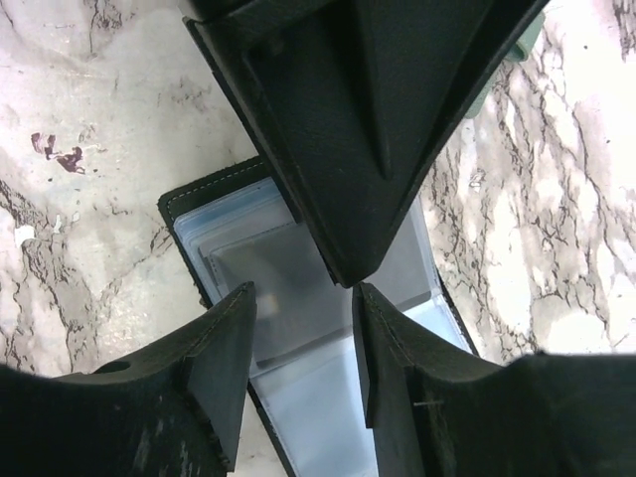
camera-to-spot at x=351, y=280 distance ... 116 mm.
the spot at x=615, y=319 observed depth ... 223 mm.
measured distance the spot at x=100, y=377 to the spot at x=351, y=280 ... 70 mm.
